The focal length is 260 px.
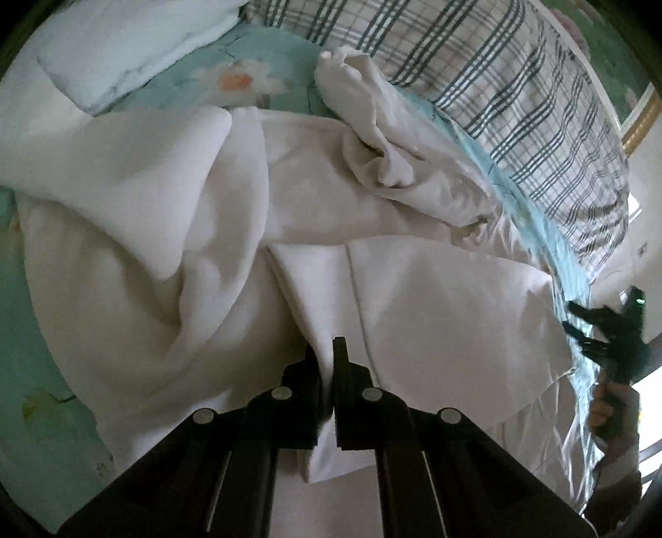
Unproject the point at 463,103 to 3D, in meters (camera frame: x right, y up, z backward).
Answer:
(0.231, 0.292, -0.313)

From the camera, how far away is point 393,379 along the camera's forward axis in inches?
5.51

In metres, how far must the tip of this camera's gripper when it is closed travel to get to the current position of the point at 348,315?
0.02

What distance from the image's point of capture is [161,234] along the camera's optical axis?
0.10m

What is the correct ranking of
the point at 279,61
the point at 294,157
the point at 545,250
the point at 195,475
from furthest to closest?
the point at 545,250 > the point at 279,61 > the point at 294,157 > the point at 195,475

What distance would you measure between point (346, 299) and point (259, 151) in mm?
110

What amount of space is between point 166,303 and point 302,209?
0.10 meters

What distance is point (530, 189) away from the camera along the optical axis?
1.341ft

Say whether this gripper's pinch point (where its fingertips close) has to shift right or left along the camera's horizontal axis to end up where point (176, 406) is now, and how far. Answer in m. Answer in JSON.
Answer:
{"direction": "left", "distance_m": 0.067}

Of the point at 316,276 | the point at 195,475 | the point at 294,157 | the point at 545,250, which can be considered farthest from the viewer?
the point at 545,250

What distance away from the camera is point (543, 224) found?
413 millimetres

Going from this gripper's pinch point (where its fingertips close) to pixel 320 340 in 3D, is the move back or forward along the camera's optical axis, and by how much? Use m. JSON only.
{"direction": "back", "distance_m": 0.022}

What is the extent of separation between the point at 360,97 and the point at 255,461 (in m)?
0.28

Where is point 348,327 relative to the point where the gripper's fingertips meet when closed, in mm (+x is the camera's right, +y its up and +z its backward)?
(12, 7, -7)

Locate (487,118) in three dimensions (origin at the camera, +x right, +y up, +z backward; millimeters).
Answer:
(284, 279, -321)

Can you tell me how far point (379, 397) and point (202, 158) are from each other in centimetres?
14.6

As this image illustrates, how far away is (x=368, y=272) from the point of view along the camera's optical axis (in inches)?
6.21

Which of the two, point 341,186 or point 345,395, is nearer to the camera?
point 345,395

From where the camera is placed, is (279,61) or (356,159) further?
(279,61)

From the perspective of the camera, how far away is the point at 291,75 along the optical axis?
23.8 centimetres

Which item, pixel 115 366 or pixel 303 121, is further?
pixel 303 121

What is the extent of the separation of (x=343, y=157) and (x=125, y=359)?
0.21m

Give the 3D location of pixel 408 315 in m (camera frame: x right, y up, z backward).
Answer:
(0.054, -0.025, -0.161)

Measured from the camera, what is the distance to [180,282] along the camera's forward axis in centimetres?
10.7

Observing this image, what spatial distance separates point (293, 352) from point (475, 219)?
220 millimetres

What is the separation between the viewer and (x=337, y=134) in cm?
20.7

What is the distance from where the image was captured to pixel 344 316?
139 mm
